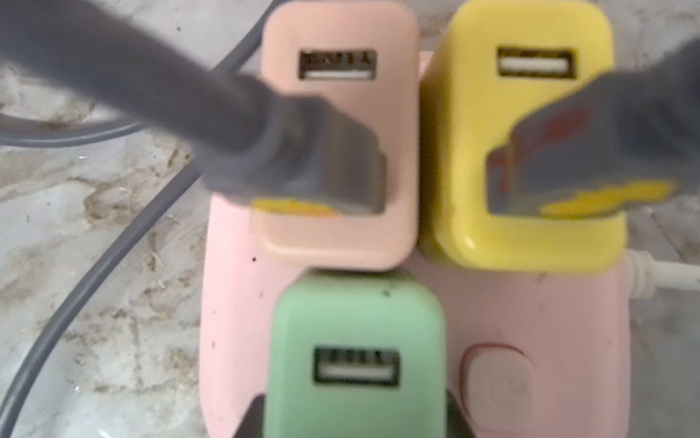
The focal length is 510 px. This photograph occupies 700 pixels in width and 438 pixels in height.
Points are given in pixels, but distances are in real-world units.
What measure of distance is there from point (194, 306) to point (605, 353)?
0.106 meters

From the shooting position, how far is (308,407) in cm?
7.5

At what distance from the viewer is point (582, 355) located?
0.110m

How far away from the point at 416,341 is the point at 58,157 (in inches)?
5.26

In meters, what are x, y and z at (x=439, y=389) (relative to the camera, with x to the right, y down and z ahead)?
(0.012, 0.021, 0.075)

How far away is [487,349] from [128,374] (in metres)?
0.103

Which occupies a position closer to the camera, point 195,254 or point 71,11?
point 71,11

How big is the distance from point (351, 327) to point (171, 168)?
3.98 inches

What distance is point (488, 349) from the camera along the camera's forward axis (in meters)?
0.105

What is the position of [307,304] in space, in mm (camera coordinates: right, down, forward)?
(-6, 11, 76)

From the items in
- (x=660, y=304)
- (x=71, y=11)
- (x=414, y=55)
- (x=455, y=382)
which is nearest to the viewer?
(x=71, y=11)

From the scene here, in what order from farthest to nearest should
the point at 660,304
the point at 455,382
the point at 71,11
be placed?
the point at 660,304
the point at 455,382
the point at 71,11

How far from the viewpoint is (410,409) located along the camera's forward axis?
7.4 centimetres

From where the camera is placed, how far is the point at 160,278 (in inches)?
6.08

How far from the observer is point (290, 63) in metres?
0.077

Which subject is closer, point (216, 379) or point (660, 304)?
point (216, 379)

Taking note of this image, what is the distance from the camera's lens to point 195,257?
0.505 feet

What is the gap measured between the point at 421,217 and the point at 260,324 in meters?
0.050

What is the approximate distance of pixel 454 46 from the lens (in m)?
0.075

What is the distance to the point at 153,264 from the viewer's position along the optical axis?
15.5cm

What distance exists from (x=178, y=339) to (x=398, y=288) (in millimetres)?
98

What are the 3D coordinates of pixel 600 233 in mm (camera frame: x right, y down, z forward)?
(35, 1, 73)

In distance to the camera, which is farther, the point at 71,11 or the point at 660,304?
the point at 660,304
